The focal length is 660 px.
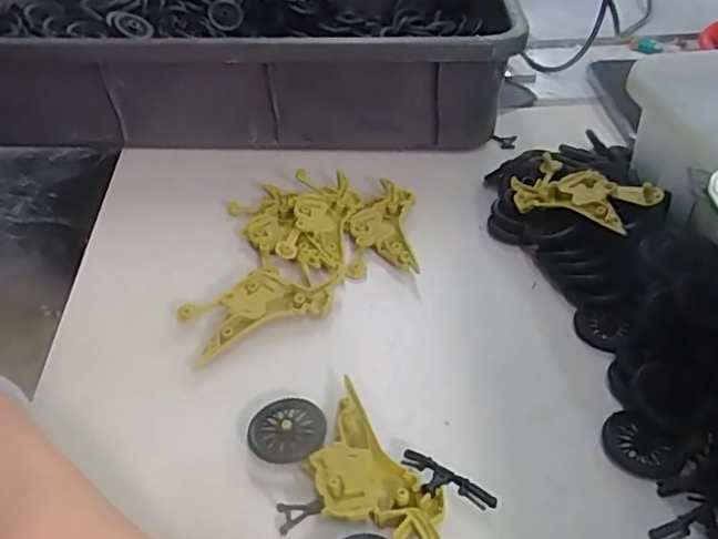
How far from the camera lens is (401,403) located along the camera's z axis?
1.136ft

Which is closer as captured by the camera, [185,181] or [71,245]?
[185,181]

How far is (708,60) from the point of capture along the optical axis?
0.46 m

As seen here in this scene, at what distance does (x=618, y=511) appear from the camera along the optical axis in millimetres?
297

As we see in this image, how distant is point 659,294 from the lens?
1.185ft

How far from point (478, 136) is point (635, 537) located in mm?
335

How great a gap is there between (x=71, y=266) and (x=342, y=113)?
0.45 m

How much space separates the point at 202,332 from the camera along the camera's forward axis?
1.271ft

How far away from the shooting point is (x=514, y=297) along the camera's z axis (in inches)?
16.16

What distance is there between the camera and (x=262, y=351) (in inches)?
14.66

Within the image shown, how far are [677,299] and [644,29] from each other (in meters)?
0.53

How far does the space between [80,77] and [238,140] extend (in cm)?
12.7

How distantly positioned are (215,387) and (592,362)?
20.4 centimetres

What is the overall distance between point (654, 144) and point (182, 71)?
340 mm

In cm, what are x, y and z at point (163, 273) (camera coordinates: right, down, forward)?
(-12.8, 0.3, 43.7)

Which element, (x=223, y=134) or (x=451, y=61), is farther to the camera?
(x=223, y=134)

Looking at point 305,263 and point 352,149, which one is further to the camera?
point 352,149

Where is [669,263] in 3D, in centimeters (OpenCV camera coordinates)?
(17.2, -0.3, 36.9)

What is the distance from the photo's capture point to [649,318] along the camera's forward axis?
36.1cm

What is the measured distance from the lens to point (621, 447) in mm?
319

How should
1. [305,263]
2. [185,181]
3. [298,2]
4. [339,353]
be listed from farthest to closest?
[298,2], [185,181], [305,263], [339,353]

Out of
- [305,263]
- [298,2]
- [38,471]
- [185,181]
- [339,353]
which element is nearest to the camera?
[38,471]

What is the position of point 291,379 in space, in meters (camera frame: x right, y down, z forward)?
(-0.036, 0.059, 0.355)
